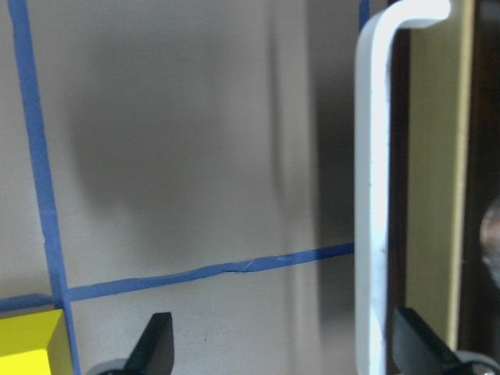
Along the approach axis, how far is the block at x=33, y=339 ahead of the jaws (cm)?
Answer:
4.8 cm
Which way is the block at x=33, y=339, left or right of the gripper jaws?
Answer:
left
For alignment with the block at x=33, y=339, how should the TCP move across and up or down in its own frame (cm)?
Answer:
left by 14.2 cm and down by 3.8 cm
